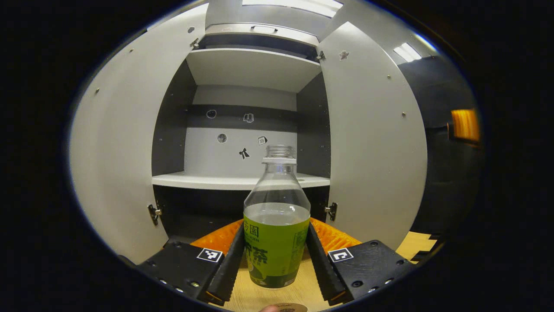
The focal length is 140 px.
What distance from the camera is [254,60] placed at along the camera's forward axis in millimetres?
357

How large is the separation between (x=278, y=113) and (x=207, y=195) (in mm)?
477

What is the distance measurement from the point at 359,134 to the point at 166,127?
48.4 centimetres

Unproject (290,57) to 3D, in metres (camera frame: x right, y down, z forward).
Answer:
(0.045, -0.374, 0.342)

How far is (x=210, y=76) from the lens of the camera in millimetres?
414

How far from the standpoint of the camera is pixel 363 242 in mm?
200

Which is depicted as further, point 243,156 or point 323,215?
point 243,156

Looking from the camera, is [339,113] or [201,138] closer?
[339,113]

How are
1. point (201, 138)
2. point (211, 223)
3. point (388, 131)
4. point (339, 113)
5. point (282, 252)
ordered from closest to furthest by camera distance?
point (282, 252) < point (388, 131) < point (339, 113) < point (211, 223) < point (201, 138)

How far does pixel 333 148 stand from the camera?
34.6 centimetres

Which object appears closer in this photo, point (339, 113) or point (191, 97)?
point (339, 113)

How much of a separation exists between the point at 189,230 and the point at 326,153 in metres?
0.492

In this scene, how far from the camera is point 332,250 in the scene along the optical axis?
7.5 centimetres

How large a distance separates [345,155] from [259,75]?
45.1 cm

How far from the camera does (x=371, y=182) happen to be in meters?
0.222

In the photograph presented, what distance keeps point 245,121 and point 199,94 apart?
0.252 metres

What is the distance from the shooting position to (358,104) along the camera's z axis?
0.251m

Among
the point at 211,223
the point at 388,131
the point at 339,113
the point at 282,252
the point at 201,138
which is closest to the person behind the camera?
the point at 282,252

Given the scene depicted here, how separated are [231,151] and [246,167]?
95mm

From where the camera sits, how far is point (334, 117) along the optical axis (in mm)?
338

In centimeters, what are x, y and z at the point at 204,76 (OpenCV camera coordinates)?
(-28.9, -36.6, 41.0)

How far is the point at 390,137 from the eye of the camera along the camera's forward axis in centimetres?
18.2

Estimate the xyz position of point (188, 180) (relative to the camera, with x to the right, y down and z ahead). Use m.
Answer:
(-0.184, 0.057, 0.245)
